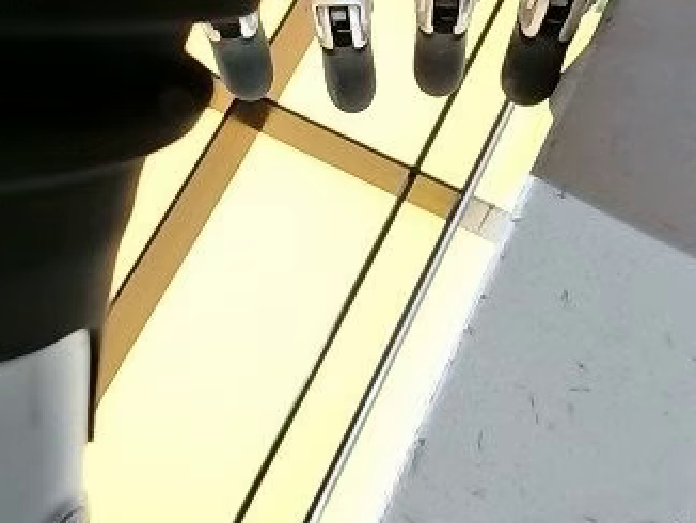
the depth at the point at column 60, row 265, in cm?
In this image, the depth of the point at column 60, row 265 is roughly 6.7 centimetres.

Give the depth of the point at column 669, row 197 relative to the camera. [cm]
Seen from the camera, the point at column 669, row 197 lies at a depth of 12.2 centimetres.

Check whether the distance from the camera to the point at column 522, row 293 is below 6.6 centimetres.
No.

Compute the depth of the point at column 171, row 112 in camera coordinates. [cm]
The z-distance from the camera to the point at column 171, row 112 is 6.5 centimetres.

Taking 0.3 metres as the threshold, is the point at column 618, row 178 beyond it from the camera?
No.

